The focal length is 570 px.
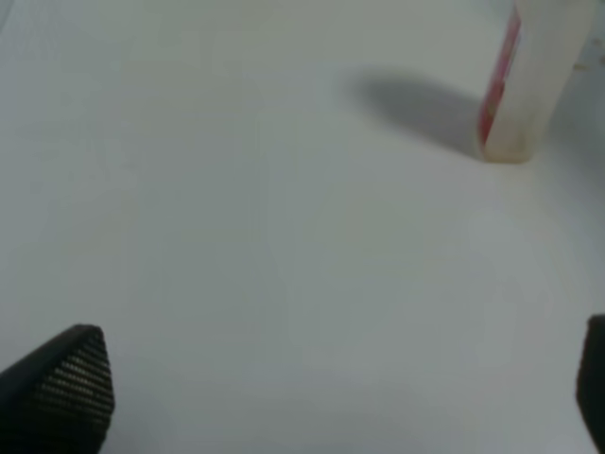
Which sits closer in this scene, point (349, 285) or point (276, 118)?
point (349, 285)

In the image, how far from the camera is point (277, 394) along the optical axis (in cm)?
33.7

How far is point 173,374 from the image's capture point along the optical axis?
13.63 inches

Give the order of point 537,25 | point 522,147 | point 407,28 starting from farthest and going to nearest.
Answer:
1. point 407,28
2. point 522,147
3. point 537,25

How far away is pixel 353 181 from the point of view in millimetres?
441

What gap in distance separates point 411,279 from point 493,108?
0.465 feet

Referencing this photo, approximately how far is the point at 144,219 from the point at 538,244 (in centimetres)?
28.0

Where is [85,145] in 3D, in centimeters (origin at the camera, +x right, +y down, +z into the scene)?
(-17.3, -6.3, 46.5)

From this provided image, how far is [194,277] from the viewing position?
388 millimetres

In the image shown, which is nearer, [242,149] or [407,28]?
[242,149]

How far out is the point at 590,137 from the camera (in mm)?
470

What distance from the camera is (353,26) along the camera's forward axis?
1.850 ft

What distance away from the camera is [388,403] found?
333 mm

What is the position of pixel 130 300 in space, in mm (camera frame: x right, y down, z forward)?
(-112, 50, 378)

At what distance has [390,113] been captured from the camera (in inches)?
19.17

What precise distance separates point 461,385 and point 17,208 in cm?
33.3

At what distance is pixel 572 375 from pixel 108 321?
0.28 metres

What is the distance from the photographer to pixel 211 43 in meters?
0.55

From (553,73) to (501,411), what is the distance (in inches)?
8.45

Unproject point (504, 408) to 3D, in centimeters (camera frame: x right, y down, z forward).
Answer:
(11.6, 10.5, 33.1)

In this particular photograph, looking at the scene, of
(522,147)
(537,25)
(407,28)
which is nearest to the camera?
(537,25)

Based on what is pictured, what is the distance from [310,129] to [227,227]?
118 millimetres
